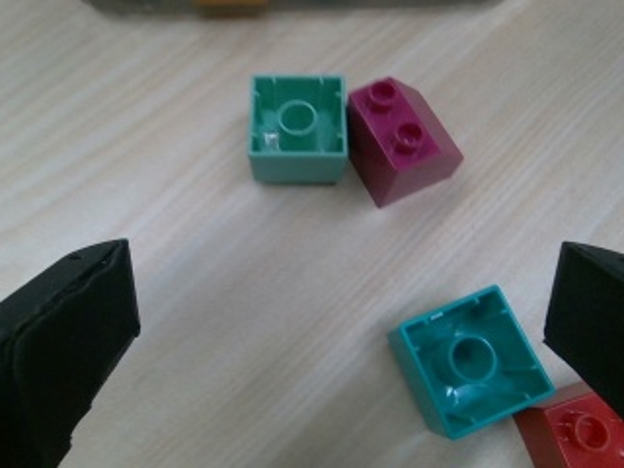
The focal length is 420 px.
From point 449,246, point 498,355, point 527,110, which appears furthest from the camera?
point 527,110

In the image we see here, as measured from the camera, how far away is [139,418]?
0.423ft

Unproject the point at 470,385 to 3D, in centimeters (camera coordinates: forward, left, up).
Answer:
(12.0, -4.5, -4.3)

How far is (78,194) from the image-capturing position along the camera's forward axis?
0.503ft

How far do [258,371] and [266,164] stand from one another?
2.64 inches

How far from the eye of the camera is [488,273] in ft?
0.48

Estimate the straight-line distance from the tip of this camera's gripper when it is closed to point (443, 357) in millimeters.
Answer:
40

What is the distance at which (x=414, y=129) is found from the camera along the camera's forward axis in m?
0.13

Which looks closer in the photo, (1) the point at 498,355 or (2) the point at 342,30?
(1) the point at 498,355

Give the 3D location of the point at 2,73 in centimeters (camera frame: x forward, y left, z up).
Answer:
(17.0, 12.8, 6.6)

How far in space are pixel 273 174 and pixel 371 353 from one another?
0.07 m

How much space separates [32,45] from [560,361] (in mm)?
236

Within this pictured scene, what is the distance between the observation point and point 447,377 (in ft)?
0.39

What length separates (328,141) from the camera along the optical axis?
0.487 feet

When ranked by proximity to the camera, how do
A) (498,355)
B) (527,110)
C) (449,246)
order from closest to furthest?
1. (498,355)
2. (449,246)
3. (527,110)

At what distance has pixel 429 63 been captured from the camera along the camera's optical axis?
0.18 m

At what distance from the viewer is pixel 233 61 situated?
17.5 cm

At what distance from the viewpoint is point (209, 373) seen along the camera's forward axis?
5.28 inches

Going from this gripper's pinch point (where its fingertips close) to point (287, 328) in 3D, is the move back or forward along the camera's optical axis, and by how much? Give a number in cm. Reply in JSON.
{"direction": "forward", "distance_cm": 2.5}

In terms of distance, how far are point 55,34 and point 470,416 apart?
21.3 centimetres

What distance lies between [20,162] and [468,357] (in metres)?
0.17

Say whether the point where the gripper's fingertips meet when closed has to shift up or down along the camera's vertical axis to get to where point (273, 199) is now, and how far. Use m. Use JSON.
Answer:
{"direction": "up", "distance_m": 0.020}

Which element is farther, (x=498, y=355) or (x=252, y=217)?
(x=252, y=217)

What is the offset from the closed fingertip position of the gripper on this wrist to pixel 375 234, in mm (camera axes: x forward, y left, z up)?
(37, -16, 7)

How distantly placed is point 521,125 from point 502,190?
0.100 feet

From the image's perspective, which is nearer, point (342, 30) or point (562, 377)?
point (562, 377)

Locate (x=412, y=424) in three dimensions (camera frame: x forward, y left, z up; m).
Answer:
(0.130, -0.031, -0.058)
